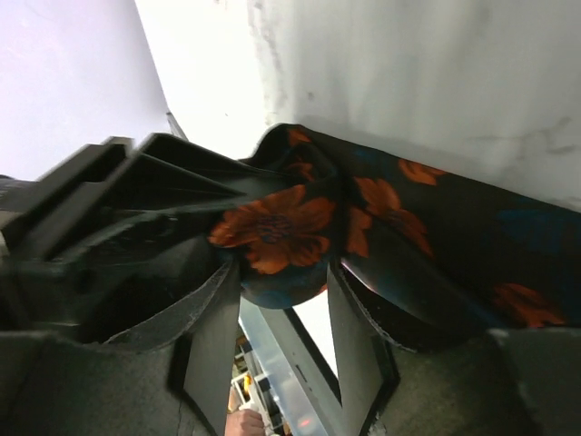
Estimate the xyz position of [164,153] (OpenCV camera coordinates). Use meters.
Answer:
(-0.062, -0.032, 0.176)

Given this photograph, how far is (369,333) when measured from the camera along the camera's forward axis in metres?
0.075

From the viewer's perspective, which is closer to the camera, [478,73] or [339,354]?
[478,73]

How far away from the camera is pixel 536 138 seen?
0.077 m

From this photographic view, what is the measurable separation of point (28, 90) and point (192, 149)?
62.3cm

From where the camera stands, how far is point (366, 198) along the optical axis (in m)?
0.140

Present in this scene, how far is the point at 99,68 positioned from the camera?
64.4 centimetres

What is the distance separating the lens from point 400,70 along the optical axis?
0.106 meters

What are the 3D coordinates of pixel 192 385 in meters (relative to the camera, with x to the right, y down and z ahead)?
(-0.019, 0.034, 0.071)

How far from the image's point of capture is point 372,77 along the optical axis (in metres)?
0.119

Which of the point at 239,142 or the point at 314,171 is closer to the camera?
the point at 314,171

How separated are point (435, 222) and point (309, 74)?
0.284ft

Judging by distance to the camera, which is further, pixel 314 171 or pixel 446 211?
pixel 314 171

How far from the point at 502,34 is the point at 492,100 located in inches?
0.55

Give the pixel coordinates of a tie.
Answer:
[281,238]

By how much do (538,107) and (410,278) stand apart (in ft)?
0.215

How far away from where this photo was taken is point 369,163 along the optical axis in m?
0.134

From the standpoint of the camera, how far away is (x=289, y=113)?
0.623 feet
